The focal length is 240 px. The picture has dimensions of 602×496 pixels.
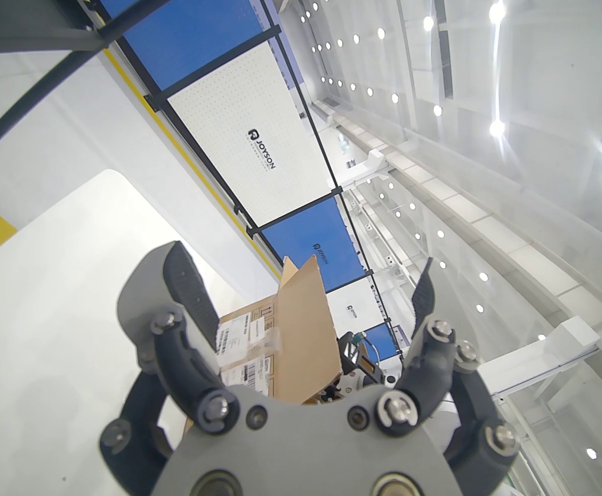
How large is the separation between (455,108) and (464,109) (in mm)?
401

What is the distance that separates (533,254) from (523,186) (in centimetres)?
206.7

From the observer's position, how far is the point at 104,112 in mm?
1389

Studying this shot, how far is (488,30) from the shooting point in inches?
221.58

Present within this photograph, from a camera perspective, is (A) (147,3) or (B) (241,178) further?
(B) (241,178)

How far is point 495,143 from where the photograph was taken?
711.3 centimetres

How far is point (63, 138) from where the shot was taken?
1062 mm

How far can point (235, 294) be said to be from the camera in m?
0.668

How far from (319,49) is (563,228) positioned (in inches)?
536.21

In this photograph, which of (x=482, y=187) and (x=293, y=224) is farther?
(x=482, y=187)

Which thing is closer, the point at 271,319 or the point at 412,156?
the point at 271,319

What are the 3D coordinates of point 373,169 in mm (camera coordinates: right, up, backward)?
(3400, 3698, -11201)

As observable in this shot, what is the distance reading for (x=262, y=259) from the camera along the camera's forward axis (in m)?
2.945

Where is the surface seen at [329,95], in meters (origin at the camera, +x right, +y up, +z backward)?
(1.687, 9.028, -13.937)

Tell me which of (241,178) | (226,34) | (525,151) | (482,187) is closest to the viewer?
(226,34)

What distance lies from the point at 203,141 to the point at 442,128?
976.9 cm

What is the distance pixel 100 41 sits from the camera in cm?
36.3

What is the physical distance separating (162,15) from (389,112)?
11815mm

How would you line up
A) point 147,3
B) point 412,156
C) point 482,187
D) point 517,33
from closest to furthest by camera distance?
point 147,3 → point 517,33 → point 482,187 → point 412,156

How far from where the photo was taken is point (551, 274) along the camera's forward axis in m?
6.163

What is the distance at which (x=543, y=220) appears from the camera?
21.191ft

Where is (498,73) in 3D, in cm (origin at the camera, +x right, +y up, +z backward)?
(543.7, 485.8, -600.4)

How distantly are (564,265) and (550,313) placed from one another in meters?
1.433
